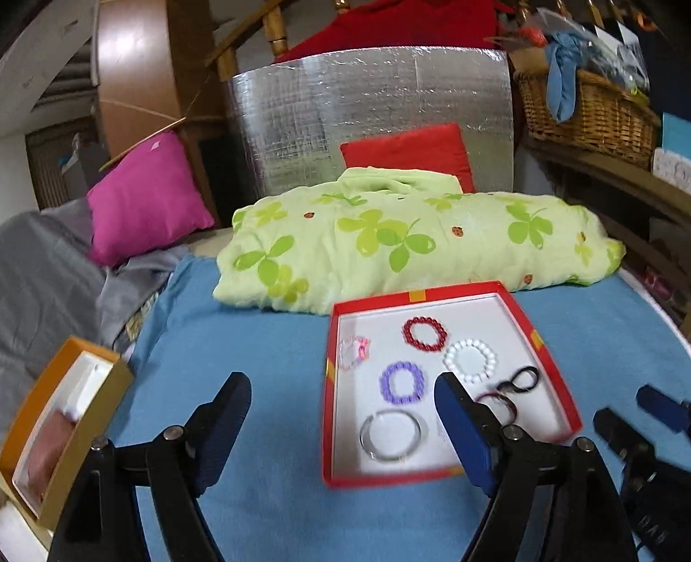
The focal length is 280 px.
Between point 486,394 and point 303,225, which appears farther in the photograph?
point 303,225

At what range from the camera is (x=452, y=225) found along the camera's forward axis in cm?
41.4

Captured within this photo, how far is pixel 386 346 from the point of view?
0.361 m

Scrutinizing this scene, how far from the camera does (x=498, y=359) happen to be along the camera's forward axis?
0.994ft

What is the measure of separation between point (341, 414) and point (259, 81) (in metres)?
1.008

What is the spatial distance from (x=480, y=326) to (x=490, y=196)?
0.258m

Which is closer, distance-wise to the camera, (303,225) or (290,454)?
(290,454)

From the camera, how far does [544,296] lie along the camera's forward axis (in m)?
0.390

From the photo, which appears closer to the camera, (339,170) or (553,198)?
(553,198)

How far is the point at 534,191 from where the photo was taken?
2.925ft

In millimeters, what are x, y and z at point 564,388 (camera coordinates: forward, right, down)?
(220, 242, 112)

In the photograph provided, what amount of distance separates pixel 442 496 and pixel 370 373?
0.173m

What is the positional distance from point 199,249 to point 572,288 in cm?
86.6

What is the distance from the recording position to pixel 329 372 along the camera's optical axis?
311 millimetres

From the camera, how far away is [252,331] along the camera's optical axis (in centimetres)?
44.5

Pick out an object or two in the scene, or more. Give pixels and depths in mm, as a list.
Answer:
- green clover-print duvet [386,244]: 416 mm
- red tray [525,417]: 229 mm

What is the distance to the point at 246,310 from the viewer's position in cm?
50.4

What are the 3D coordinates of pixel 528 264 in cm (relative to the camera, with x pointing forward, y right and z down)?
(38.0, 29.4, -3.1)
